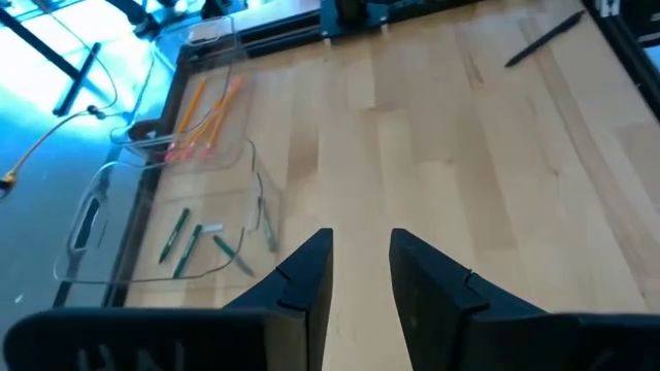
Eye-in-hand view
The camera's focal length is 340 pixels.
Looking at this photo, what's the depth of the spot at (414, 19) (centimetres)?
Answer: roughly 59.5cm
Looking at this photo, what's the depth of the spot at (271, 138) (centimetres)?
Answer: roughly 55.1cm
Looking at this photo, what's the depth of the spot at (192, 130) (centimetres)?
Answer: roughly 60.4cm
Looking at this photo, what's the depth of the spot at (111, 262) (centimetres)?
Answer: roughly 49.1cm
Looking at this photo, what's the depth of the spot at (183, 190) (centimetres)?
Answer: roughly 54.8cm
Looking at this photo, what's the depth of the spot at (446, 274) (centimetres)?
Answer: roughly 7.2cm
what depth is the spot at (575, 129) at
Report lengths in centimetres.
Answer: roughly 41.5cm
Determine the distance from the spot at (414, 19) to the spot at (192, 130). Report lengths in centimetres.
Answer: roughly 44.7cm
